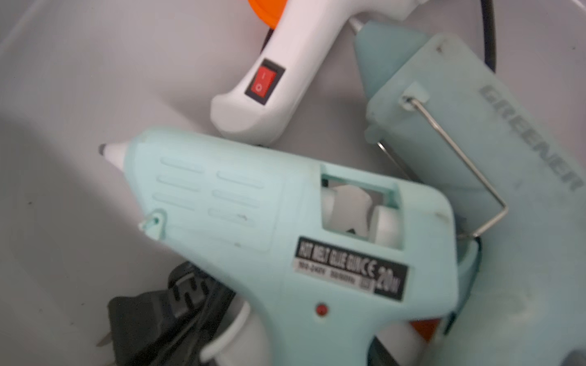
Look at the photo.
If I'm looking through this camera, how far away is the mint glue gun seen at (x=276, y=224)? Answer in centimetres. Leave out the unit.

7.2

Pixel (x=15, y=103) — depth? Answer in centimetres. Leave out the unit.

11.7

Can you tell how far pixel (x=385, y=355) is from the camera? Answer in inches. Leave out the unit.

3.1

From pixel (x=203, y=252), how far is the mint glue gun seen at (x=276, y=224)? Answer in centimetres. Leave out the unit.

2.2

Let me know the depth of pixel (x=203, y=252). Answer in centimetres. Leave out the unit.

7.6

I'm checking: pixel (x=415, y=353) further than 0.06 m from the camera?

Yes.

